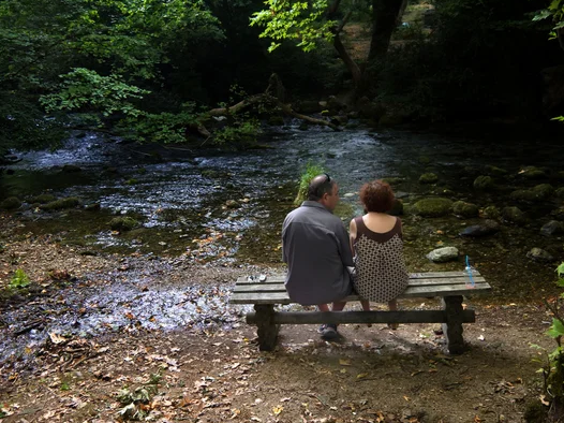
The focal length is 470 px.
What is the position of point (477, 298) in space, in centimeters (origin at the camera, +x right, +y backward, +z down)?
(254, -617, 113)

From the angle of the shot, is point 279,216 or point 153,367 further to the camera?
point 279,216

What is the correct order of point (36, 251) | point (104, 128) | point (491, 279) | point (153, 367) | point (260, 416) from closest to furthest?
point (260, 416)
point (153, 367)
point (491, 279)
point (36, 251)
point (104, 128)

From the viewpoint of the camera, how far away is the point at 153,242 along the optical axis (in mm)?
8569

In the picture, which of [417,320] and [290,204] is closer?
[417,320]

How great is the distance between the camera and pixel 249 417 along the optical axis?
11.6 ft

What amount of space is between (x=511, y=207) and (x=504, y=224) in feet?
1.91

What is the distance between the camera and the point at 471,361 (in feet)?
13.4

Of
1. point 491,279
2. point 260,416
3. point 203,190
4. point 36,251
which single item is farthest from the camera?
point 203,190

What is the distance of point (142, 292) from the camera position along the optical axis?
6.40 meters

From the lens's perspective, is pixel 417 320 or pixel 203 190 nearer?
pixel 417 320

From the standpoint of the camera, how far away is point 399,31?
26338 millimetres

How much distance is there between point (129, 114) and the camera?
13.3 m

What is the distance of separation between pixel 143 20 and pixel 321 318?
1201cm

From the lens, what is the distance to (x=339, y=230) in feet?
13.6

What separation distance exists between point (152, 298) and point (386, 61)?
16.7 metres

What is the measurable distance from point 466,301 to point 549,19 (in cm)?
1395

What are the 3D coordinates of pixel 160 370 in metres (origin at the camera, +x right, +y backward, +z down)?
(-1.12, -4.30, 1.46)

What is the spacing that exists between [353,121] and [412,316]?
16.6m

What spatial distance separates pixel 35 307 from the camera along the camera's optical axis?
577 centimetres

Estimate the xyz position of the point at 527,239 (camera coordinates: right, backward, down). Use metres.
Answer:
(4.07, -7.92, 0.47)

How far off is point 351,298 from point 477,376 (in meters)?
1.17

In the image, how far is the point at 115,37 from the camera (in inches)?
464
